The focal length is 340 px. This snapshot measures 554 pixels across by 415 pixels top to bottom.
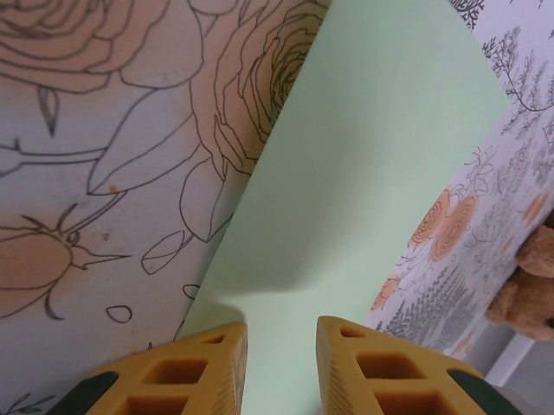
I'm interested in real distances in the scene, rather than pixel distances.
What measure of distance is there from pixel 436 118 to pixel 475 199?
92 millimetres

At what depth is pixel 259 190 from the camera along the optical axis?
7.2 centimetres

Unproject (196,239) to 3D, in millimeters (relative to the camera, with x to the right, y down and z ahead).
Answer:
(-15, 6, 68)

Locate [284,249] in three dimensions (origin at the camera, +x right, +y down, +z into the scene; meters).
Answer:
(0.003, 0.011, 0.087)

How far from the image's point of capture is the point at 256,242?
3.11 inches

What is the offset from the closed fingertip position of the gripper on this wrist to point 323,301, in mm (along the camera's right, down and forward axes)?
(15, -3, 22)

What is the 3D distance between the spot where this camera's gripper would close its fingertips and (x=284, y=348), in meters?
0.024

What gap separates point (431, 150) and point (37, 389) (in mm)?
122

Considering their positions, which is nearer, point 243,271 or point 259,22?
point 259,22

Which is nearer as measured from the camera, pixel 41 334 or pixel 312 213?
pixel 41 334

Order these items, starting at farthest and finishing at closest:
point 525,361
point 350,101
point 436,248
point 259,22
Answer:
point 525,361 > point 436,248 > point 350,101 > point 259,22

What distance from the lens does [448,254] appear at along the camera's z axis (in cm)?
19.3

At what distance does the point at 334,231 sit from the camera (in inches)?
3.87

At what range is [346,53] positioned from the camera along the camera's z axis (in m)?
0.069

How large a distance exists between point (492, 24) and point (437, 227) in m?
0.086

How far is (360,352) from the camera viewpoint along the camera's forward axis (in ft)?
0.230

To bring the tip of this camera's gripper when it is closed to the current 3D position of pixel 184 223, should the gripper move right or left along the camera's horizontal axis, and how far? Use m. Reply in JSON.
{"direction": "left", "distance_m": 0.019}

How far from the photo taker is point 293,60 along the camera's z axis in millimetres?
63

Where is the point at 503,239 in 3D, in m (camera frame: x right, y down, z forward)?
(0.191, 0.026, 0.280)

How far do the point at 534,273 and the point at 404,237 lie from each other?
1.073ft

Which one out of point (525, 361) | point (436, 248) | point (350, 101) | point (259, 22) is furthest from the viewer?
point (525, 361)

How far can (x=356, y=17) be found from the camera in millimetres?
66

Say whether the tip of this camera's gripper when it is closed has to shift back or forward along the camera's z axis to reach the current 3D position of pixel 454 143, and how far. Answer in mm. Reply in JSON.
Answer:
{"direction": "forward", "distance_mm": 31}

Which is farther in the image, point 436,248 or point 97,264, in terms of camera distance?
point 436,248

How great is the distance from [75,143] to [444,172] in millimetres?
127

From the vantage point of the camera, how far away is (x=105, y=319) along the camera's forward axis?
63 mm

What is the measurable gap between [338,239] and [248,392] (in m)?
0.060
